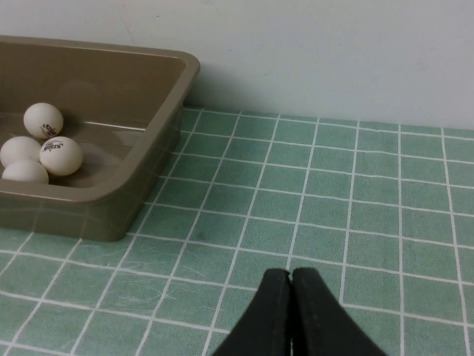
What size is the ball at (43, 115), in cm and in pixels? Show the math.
Actual span: about 3.9 cm
Edges: (43, 103), (43, 138)
Span in pixels = 138 - 103 = 35 px
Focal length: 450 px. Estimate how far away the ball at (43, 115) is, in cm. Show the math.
Depth = focal length * actual span / span in pixels = 450 * 3.9 / 35 = 50.1 cm
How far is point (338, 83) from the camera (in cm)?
51.3
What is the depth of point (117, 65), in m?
0.486
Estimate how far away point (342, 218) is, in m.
0.427
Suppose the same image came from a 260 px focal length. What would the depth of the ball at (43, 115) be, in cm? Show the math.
Depth = focal length * actual span / span in pixels = 260 * 3.9 / 35 = 29.0 cm
